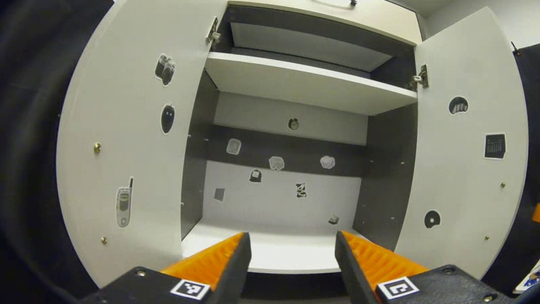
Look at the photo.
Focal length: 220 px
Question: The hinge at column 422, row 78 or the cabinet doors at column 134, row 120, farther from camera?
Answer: It's the hinge.

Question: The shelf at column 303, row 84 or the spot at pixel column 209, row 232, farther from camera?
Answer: It's the spot at pixel column 209, row 232.

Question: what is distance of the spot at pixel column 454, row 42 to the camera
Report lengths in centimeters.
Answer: Around 24.8 cm.

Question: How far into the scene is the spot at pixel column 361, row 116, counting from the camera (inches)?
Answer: It's roughly 26.3 in from the lens.

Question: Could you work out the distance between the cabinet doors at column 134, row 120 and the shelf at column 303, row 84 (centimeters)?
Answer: ~37.9 cm

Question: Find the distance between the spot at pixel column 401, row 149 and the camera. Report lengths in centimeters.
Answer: Roughly 46.6 cm.

